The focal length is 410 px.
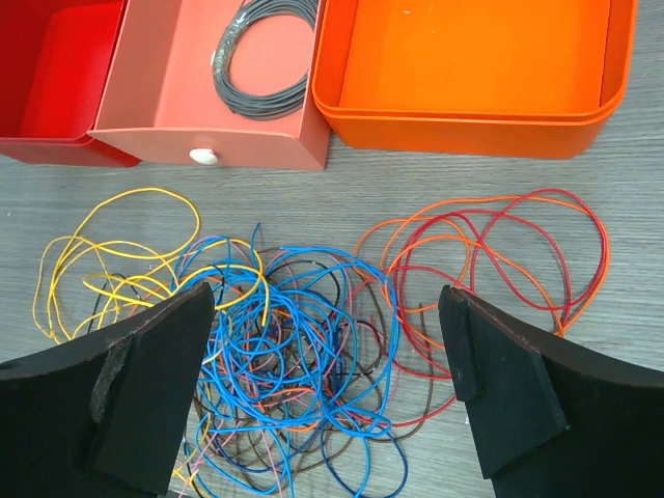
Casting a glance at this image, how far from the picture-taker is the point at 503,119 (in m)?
0.234

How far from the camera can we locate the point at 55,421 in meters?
0.067

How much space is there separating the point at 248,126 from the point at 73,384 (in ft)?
1.015

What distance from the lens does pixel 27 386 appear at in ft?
0.199

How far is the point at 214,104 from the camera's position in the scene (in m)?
0.365

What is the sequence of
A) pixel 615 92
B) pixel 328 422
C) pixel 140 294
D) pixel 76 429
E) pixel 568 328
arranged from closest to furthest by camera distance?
pixel 76 429 < pixel 615 92 < pixel 568 328 < pixel 328 422 < pixel 140 294

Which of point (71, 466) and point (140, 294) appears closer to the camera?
point (71, 466)

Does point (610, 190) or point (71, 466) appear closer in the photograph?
point (71, 466)

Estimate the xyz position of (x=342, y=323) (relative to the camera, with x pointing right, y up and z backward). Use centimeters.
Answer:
(0.7, -5.4, -29.3)

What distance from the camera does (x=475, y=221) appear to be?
279mm

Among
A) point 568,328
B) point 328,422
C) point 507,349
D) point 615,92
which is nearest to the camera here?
point 507,349

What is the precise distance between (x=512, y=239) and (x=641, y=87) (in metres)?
0.128

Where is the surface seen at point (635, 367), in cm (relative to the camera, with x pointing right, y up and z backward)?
(5.8, -2.3, -7.8)

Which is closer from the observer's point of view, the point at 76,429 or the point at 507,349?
the point at 76,429

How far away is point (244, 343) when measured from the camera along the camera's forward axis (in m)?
0.297

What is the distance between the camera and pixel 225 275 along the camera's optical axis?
327 mm

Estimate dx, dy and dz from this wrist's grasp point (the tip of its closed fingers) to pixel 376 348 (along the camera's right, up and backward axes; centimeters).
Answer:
(3.3, -5.2, -13.6)

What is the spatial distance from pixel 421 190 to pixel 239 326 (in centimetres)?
16.6

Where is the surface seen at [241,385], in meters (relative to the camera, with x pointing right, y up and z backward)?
(-0.069, -0.103, -0.304)

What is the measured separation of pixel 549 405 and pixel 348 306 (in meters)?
0.222

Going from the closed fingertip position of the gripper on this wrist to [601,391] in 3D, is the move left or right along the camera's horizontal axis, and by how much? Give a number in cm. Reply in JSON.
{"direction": "right", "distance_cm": 4.5}

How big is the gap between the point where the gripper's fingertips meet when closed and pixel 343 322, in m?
0.147

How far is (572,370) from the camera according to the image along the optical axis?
0.073 m

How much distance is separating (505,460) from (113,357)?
9.3 cm

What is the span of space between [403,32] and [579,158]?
16.3 cm

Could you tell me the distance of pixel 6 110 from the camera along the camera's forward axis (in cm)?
42.6

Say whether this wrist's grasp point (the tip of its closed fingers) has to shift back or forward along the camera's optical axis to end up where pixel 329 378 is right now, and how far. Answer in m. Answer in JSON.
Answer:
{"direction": "forward", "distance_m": 0.136}
